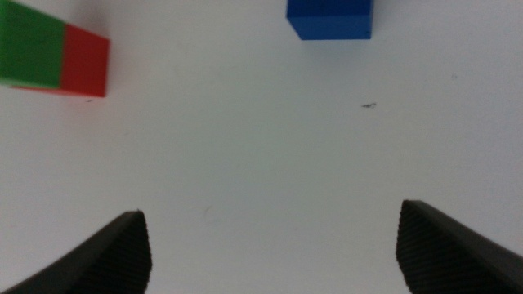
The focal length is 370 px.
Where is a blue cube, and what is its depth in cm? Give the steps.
Pixel: (330, 19)
Opposite edges: (288, 20), (372, 20)
Apparent size = 372 - 288 = 84 px
True size ≈ 5.2 cm
Distance = focal length * true size / apparent size = 370 * 5.2 / 84 = 22.9 cm
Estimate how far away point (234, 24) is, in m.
0.293
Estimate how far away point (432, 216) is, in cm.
10.2
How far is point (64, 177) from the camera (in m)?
0.336
